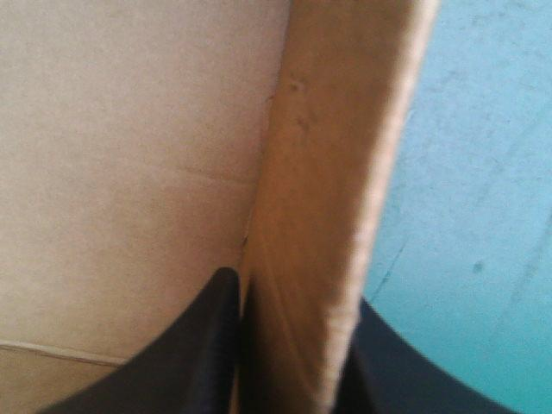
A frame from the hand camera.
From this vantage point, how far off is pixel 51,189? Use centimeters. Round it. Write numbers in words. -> Fifteen centimetres.
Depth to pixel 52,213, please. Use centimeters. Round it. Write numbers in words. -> Fifteen centimetres.
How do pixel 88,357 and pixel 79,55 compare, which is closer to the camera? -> Pixel 79,55.
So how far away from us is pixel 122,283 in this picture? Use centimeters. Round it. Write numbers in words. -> Sixteen centimetres.
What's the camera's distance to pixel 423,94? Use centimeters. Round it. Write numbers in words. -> Fifteen centimetres.
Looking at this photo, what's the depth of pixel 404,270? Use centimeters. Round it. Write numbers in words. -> Seventeen centimetres.
